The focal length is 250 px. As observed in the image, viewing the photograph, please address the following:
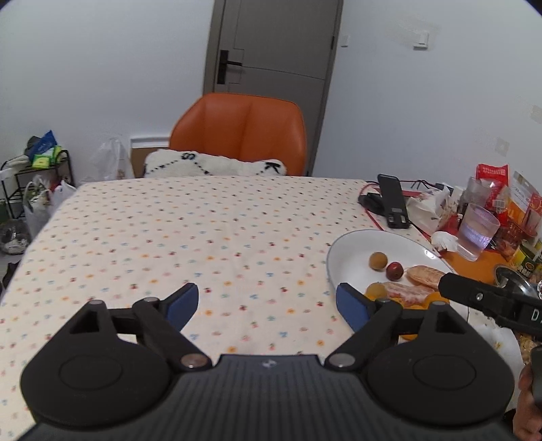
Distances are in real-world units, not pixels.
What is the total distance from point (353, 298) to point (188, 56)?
1.72m

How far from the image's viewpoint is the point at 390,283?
0.961ft

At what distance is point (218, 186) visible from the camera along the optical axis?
50.3 centimetres

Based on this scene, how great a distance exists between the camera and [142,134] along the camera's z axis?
1.49m

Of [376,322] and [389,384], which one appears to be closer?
[389,384]

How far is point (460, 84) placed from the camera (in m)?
0.66

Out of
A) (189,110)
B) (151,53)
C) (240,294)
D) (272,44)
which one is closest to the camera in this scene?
(240,294)

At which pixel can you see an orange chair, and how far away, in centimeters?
[240,132], 83.9 centimeters

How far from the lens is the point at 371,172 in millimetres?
1305

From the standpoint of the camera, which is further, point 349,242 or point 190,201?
point 190,201

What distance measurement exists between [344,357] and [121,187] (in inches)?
20.62

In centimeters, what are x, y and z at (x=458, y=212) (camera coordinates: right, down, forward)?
(50.3, -3.7, 53.2)

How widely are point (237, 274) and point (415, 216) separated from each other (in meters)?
0.40

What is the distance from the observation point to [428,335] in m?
0.06

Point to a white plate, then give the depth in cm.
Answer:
[349,251], 33.1 cm

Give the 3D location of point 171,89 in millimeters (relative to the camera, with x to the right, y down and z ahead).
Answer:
(-636, -895, 1382)

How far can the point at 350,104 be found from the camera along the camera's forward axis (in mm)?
1412

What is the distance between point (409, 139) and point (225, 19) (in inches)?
51.96

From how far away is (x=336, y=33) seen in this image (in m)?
1.38
